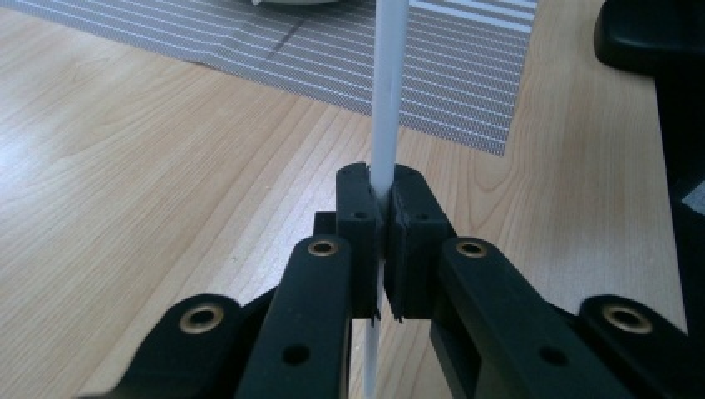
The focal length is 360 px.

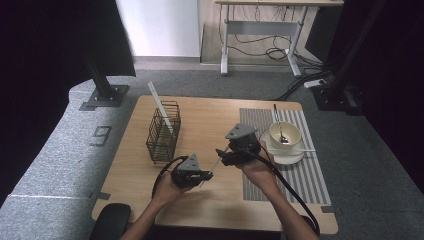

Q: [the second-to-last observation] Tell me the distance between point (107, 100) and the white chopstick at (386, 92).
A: About 9.2 in apart.
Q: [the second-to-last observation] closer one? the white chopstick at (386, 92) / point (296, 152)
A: Pretty sure it's the white chopstick at (386, 92).
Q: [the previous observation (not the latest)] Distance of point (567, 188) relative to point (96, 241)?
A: Approximately 10.0 in.
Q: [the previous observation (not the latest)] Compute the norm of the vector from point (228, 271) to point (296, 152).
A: approx 3.2 in
